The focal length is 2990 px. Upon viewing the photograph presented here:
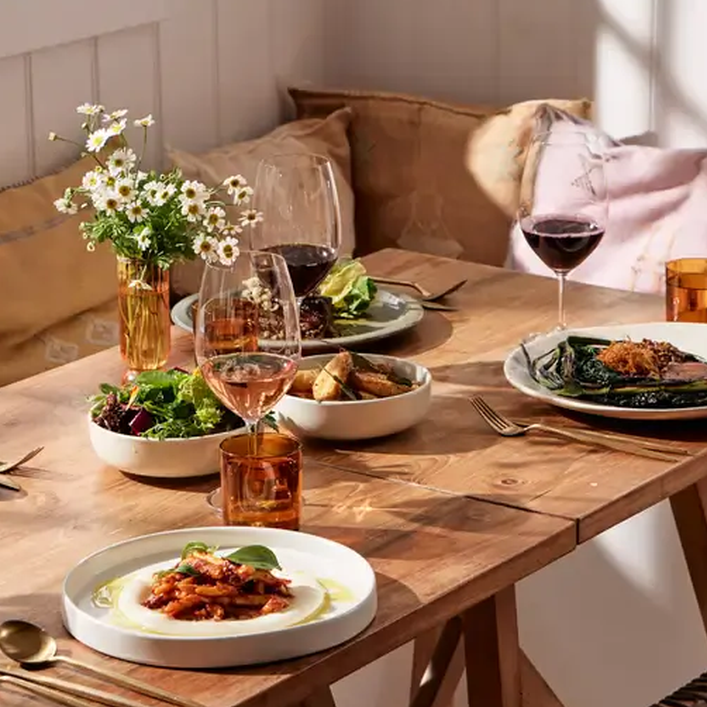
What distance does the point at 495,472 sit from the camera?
123 inches

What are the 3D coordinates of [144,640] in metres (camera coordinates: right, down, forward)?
(-0.17, 0.23, 2.42)

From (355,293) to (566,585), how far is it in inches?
51.5

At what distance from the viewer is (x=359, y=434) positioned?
3228 millimetres

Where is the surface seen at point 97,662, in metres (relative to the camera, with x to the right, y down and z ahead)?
(-0.21, 0.25, 2.44)

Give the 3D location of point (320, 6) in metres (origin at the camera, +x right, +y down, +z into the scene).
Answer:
(-0.07, -0.71, 6.10)

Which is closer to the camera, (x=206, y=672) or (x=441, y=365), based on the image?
(x=206, y=672)

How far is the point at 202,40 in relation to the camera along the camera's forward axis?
5610 mm

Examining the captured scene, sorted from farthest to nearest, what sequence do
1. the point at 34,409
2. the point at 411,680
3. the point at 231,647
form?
the point at 411,680 > the point at 34,409 > the point at 231,647

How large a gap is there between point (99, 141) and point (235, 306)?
2.49 ft

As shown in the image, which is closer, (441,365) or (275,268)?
(275,268)

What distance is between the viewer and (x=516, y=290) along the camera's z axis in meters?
4.20

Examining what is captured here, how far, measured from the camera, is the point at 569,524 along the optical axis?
290 cm

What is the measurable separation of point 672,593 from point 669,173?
791 mm

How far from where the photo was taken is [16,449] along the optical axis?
3.24m

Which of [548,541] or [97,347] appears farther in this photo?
[97,347]

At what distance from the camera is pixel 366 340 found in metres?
3.71

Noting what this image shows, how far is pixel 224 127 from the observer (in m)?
5.76

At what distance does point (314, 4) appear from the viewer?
607cm

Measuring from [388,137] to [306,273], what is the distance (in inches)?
86.0

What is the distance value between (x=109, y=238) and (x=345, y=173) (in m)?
2.23

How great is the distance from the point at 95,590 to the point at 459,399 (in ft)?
3.10

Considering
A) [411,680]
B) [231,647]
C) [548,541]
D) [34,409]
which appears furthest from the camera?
[411,680]
